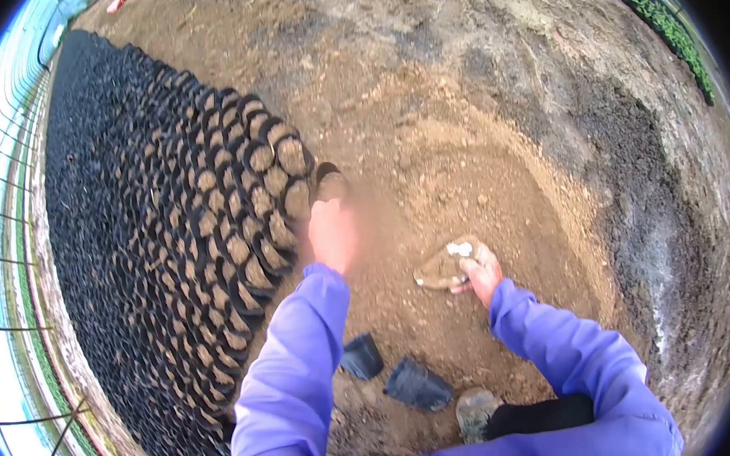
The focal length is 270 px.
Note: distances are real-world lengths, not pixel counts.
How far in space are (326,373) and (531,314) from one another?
307 mm

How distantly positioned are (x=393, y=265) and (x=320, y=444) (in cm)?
34.1

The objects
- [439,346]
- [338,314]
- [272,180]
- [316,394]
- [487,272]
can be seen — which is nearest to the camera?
[316,394]

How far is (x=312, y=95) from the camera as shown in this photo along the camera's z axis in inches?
22.54

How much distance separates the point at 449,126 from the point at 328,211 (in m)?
0.291

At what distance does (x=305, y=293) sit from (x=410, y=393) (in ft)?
0.922

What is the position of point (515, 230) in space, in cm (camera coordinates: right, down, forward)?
(28.7, 0.1, 44.9)

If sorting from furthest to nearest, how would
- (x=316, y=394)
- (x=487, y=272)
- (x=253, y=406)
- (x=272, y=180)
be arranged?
(x=272, y=180), (x=487, y=272), (x=316, y=394), (x=253, y=406)

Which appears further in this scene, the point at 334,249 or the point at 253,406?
the point at 334,249

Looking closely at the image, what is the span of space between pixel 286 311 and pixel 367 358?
0.696 ft

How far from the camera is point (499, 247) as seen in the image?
469 mm

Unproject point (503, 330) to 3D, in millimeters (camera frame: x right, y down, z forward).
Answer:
(227, 162, 364)

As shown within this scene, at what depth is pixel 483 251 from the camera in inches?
17.03

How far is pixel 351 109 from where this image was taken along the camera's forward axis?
1.786 feet

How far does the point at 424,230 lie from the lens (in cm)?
49.8

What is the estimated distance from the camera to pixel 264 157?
0.505 meters

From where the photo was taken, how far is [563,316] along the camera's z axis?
298 millimetres

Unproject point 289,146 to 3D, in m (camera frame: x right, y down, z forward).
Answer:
(-0.150, -0.166, 0.501)

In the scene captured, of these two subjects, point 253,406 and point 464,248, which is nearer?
point 253,406

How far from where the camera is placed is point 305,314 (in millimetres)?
313

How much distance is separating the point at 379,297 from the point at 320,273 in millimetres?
186

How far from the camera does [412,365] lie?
0.437 m

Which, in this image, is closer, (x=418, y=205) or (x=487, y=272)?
(x=487, y=272)
